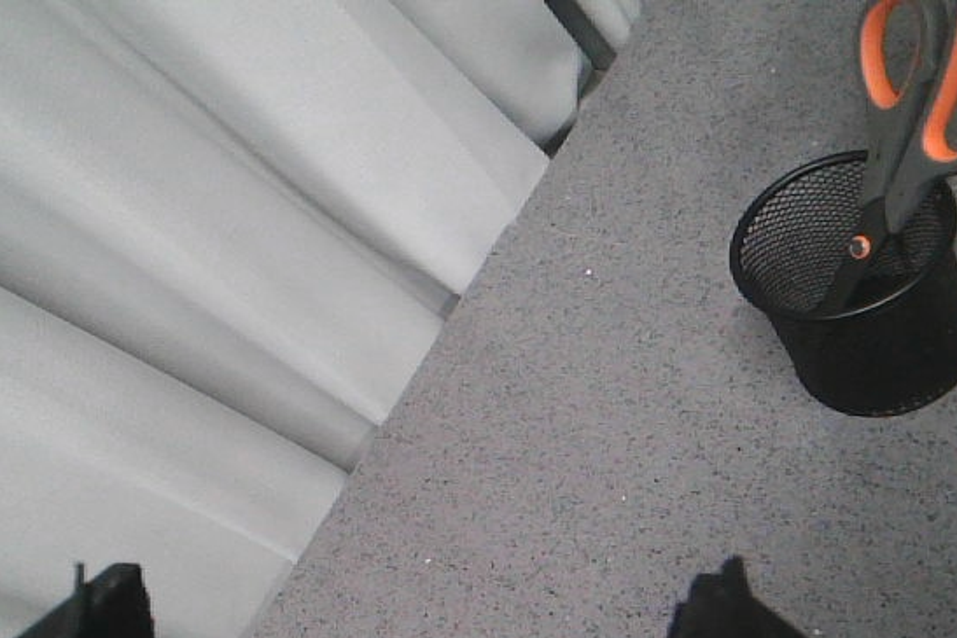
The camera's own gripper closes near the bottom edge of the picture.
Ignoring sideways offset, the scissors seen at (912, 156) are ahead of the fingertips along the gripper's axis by 252 mm.
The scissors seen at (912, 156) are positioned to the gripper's right.
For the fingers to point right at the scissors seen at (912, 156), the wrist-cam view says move up.
